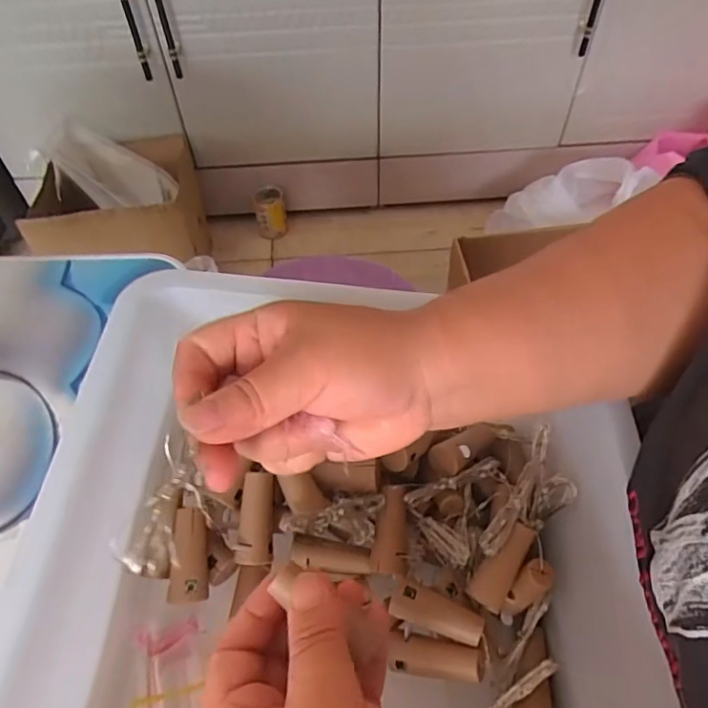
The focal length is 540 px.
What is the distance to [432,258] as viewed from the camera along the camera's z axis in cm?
118.0

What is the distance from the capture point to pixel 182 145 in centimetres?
107.1

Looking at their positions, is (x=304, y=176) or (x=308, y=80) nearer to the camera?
(x=308, y=80)

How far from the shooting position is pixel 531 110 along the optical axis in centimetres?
109.0

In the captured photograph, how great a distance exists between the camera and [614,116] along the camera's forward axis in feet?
3.649

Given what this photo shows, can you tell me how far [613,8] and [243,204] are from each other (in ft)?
2.558

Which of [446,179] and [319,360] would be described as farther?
[446,179]

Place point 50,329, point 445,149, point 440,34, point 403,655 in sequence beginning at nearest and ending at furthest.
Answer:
point 403,655, point 50,329, point 440,34, point 445,149

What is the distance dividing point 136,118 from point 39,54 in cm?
17.3

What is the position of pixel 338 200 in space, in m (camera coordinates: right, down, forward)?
(-0.035, -0.341, 1.212)

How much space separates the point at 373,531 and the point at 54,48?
3.237ft

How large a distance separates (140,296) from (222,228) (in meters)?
0.922

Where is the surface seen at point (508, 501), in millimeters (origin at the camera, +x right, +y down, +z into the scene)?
(90, 86, 319)

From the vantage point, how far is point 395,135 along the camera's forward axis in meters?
1.108

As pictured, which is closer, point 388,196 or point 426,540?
point 426,540

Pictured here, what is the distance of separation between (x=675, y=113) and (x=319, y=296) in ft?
3.765

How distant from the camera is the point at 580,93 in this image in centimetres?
105.9

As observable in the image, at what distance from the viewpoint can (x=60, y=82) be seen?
947mm

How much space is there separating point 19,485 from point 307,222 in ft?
3.217

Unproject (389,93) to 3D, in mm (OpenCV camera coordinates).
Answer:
(69, -502, 1050)

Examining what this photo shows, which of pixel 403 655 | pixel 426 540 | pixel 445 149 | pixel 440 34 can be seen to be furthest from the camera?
pixel 445 149

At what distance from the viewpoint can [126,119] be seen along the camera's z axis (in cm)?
102.0

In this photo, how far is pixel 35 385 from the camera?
1.182ft
